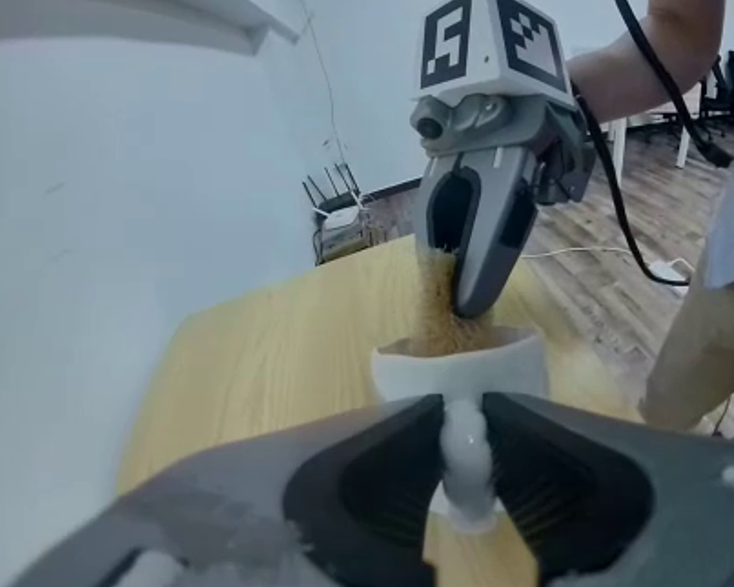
Which is closest to the camera between the cup at (x=456, y=370) and the scrubber at (x=441, y=316)?

The cup.

I want the one farther from the camera, pixel (x=510, y=321) or pixel (x=609, y=389).

Pixel (x=510, y=321).

How far does pixel (x=434, y=303) lie from the point of view of this shot, in millimeters? No need to be exact.

150 millimetres.

Range to pixel (x=567, y=35), in millimeters? No need to be exact.

1152 millimetres.

Depth to pixel (x=443, y=75), please. Give it in millimeters. No need to be exact.

126 millimetres.

